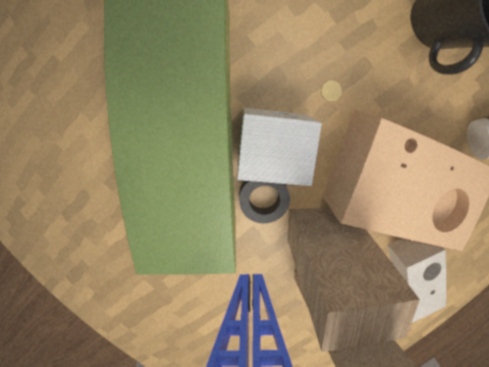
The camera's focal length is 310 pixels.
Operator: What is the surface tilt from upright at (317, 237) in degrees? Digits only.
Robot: 0
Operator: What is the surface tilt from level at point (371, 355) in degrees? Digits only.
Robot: 76
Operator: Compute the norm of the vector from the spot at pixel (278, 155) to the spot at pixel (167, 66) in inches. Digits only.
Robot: 4.7
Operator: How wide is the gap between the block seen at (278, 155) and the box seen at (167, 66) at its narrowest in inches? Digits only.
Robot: 0.2
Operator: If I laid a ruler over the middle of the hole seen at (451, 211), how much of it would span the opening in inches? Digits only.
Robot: 2.0
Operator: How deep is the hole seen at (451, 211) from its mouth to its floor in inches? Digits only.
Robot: 0.9
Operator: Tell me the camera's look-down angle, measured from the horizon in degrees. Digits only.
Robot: 71
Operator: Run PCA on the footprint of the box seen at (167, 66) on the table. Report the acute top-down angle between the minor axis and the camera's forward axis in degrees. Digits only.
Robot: 88
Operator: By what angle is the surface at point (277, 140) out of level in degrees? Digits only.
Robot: 0
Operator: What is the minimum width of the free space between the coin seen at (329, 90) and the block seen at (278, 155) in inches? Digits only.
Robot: 1.0
